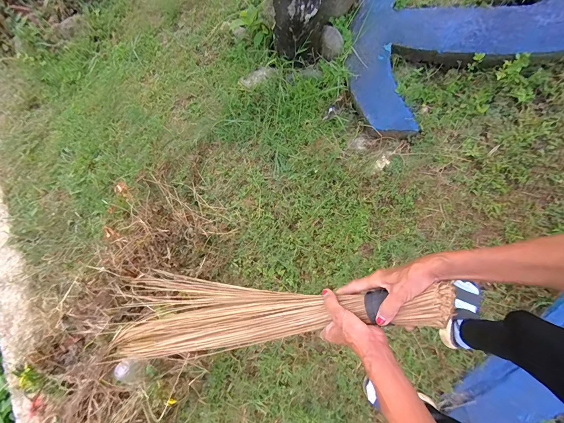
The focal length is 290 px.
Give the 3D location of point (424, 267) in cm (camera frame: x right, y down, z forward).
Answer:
(18.7, 7.4, 38.5)

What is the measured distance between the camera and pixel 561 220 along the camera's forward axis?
97.0 centimetres

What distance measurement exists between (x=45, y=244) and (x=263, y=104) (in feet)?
3.426

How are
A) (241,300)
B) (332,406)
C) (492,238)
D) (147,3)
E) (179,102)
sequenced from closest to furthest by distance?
(241,300), (332,406), (492,238), (179,102), (147,3)

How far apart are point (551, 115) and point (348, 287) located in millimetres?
1089

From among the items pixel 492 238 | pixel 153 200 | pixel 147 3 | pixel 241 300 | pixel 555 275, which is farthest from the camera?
pixel 147 3

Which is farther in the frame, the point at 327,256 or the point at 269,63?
the point at 269,63

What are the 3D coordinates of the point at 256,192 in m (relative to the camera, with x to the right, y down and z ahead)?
(-0.101, -0.074, 1.149)

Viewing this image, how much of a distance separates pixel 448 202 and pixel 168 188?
102.1 cm

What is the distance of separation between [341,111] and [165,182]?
736 mm

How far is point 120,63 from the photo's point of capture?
1.419 metres

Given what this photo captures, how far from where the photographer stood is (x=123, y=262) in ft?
3.066

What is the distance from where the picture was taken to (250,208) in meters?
1.120

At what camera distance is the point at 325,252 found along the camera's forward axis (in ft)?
3.405

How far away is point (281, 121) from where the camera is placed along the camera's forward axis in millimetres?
1204

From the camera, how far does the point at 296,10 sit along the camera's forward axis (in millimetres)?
1027

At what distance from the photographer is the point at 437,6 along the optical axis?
1.133 m

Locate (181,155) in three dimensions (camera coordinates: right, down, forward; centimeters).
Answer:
(-41.4, -23.1, 120.6)

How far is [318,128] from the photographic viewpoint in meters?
1.179

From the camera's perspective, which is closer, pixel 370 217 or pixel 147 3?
pixel 370 217

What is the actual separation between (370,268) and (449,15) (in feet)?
3.257

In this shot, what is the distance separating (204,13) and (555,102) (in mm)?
1498

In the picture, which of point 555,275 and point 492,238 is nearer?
point 555,275
